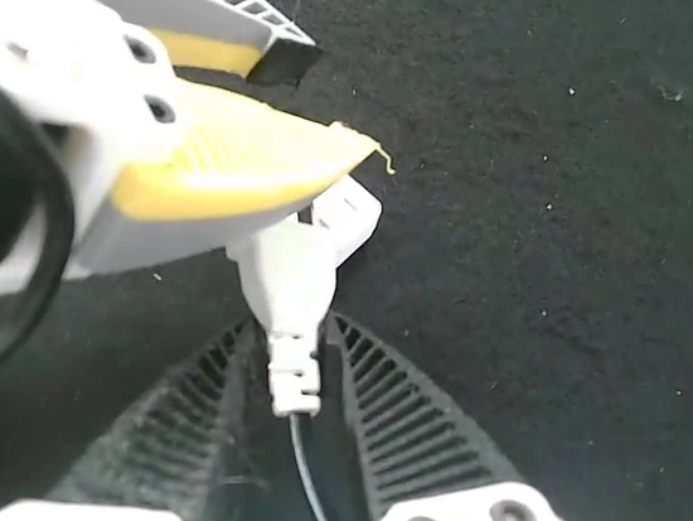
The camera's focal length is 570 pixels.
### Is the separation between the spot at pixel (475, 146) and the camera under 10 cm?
no

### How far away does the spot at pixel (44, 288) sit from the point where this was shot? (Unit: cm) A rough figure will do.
Roughly 8 cm from the viewpoint.

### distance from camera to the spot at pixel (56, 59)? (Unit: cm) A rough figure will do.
It's about 6 cm away.

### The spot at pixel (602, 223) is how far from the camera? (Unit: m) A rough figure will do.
It's roughly 0.23 m from the lens.

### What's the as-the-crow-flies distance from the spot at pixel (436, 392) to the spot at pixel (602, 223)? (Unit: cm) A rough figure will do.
My estimate is 16 cm.

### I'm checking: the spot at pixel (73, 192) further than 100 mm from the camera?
no

